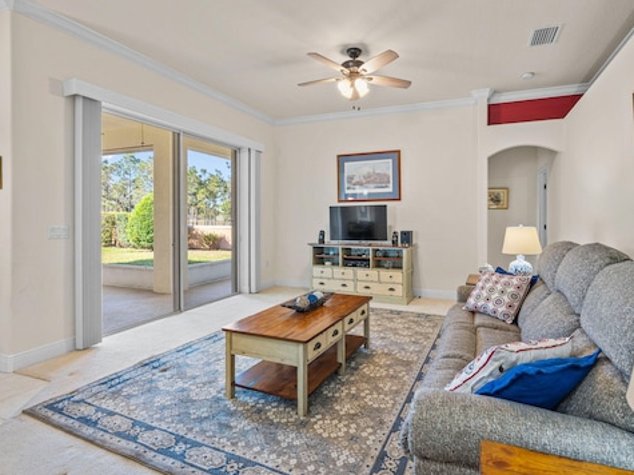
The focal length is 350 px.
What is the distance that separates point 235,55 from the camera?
11.9 ft

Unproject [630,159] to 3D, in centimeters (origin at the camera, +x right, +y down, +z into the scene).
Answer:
(227, -57, 232)

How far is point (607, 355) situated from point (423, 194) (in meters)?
3.96

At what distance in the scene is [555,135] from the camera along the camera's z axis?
13.4 feet

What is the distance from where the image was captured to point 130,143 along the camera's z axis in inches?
218

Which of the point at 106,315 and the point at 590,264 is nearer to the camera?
the point at 590,264

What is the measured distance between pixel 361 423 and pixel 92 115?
340 cm

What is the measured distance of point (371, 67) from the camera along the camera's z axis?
10.2 feet

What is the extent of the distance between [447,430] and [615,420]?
1.69ft

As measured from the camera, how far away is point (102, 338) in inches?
138

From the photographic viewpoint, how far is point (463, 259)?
4790 millimetres

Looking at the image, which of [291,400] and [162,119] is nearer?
[291,400]

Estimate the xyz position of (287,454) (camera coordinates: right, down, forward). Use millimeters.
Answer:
(-137, 1090, 1818)

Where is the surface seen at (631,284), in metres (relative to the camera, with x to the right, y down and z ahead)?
(1.20, 0.18, 1.24)

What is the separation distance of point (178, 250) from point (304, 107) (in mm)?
2723

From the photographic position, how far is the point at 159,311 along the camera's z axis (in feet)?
15.1

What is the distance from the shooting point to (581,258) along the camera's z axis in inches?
76.7

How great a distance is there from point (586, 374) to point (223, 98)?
4.89 m

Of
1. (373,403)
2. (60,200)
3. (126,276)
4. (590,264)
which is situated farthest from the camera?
(126,276)

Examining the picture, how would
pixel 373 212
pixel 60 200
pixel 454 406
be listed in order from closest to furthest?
pixel 454 406 → pixel 60 200 → pixel 373 212

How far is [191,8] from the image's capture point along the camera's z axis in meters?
2.85

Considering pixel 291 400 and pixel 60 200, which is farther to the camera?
pixel 60 200

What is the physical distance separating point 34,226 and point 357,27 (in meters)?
3.15
